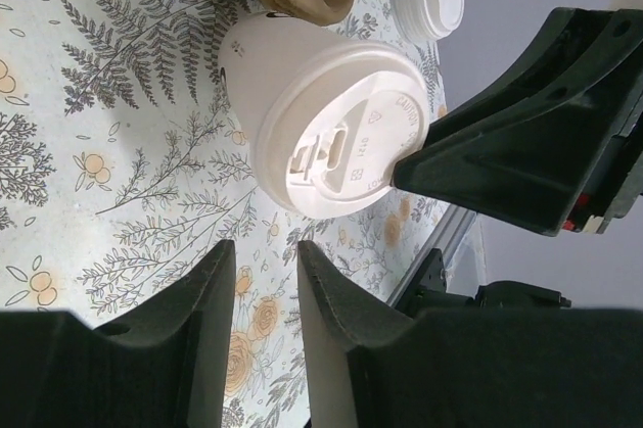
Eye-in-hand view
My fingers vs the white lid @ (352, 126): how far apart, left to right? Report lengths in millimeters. 35 mm to the right
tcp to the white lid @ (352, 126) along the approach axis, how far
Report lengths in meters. ~0.06 m
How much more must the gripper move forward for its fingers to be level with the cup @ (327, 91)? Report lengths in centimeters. ~6 cm
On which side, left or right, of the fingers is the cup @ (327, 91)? right
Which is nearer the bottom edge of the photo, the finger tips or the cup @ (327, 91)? the finger tips
